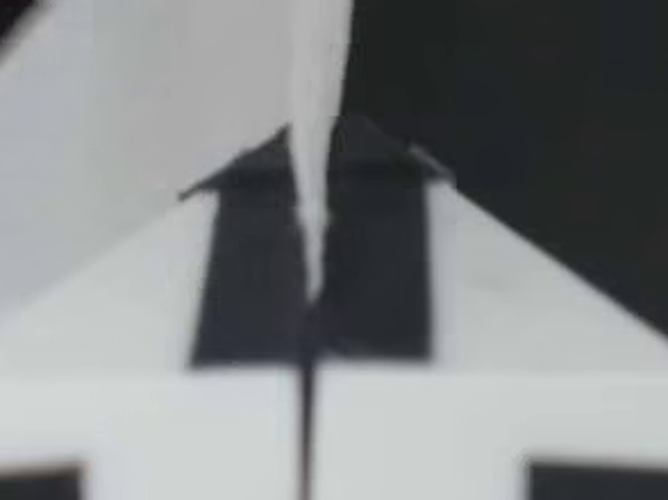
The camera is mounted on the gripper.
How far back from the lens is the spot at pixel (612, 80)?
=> 0.349 meters
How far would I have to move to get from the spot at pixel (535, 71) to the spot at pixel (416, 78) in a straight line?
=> 0.029 meters
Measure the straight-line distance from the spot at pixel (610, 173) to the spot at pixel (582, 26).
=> 0.043 meters
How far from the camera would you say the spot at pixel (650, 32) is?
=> 0.355 meters
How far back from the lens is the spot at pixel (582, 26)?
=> 0.357 meters
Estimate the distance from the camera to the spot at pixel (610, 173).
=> 0.336 meters
